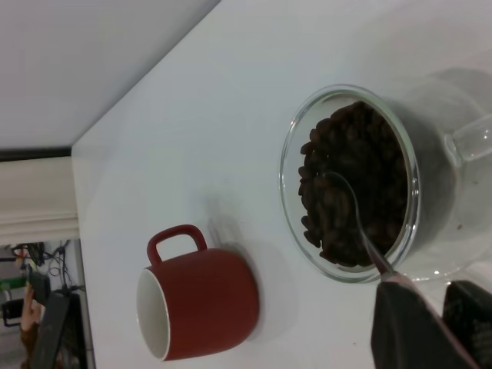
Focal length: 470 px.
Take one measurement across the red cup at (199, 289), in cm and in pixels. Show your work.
Actual size ≈ 10.9 cm
Edges: (136, 298), (254, 282)
Size in pixels = √((254 − 136)² + (298 − 282)²) = 119 px
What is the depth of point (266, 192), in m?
0.40
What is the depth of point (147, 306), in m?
0.43
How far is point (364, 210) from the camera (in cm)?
21.4
